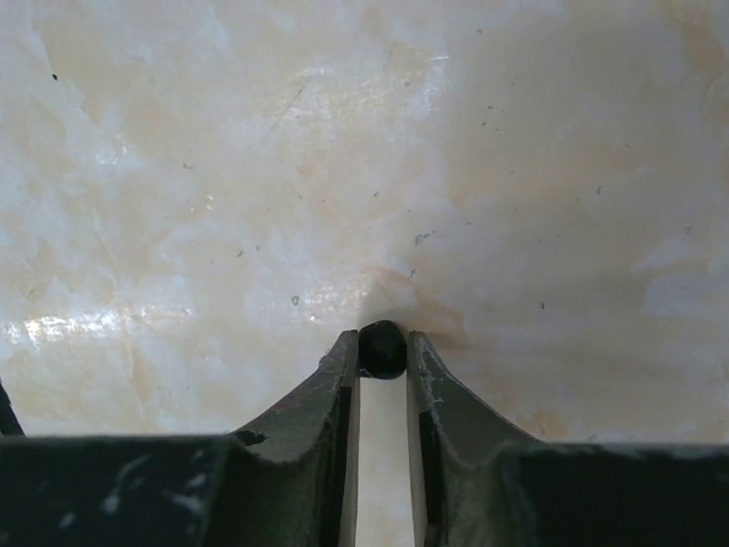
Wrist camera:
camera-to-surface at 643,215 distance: 5.0in
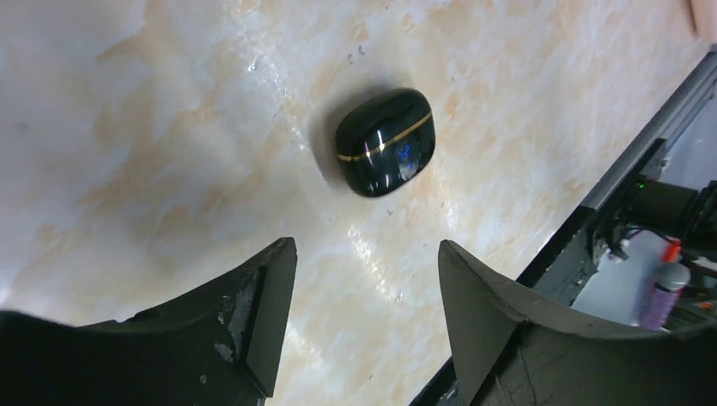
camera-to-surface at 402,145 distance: 6.6in
